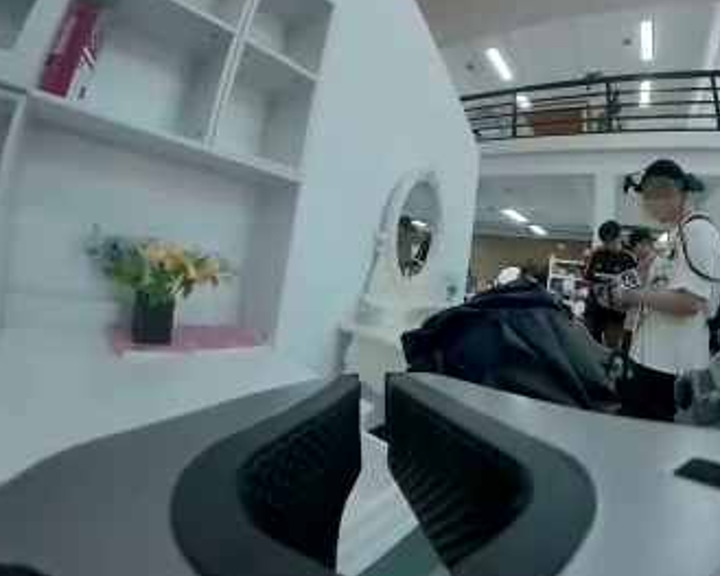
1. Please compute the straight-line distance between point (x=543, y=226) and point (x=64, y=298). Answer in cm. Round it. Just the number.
646
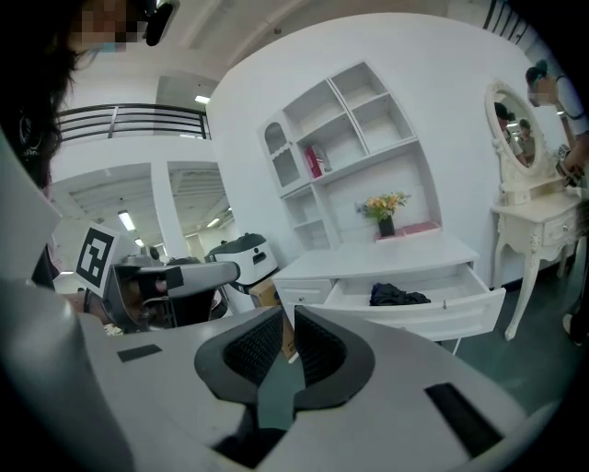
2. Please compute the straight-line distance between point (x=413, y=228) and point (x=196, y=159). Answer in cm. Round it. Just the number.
264
